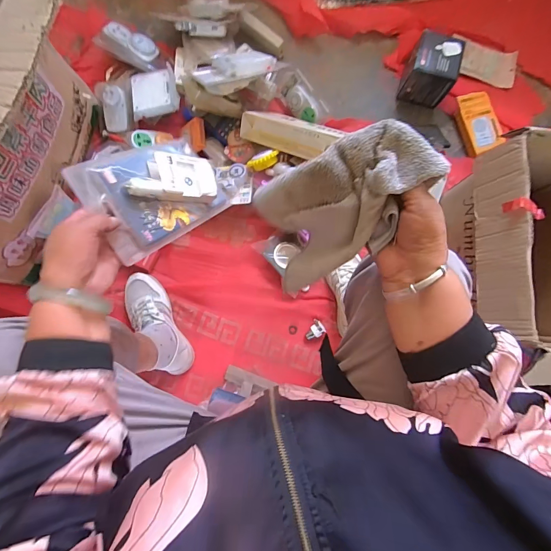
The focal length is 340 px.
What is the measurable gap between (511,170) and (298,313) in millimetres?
506

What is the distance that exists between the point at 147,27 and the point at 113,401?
1.003 meters

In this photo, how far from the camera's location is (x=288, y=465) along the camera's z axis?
236 millimetres

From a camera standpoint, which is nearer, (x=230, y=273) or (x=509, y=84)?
(x=230, y=273)

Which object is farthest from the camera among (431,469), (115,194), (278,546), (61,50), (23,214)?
(61,50)

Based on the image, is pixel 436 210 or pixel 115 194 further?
pixel 115 194

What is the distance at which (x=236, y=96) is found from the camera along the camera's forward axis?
80.8 cm

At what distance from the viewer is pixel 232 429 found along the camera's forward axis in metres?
0.267

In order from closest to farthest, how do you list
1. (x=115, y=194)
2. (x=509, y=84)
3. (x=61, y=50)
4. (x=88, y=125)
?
(x=115, y=194) → (x=88, y=125) → (x=61, y=50) → (x=509, y=84)

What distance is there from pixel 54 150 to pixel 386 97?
835 millimetres

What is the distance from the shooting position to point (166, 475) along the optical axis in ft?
0.754

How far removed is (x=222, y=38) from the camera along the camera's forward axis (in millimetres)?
864

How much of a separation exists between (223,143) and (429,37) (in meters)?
0.583

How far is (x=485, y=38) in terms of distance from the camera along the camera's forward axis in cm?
102.2

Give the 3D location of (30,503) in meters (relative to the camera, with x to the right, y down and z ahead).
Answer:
(-0.183, 0.170, 0.252)

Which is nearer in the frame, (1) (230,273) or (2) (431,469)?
(2) (431,469)

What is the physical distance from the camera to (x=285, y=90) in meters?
0.885

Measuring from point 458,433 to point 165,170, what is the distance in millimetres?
430

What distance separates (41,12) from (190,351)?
61.6 cm

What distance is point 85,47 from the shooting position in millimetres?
867

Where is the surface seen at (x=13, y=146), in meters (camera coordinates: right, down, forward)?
(-0.443, -0.217, 0.569)

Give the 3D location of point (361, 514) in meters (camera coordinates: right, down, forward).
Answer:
(0.049, 0.136, 0.193)

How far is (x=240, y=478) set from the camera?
0.228 meters
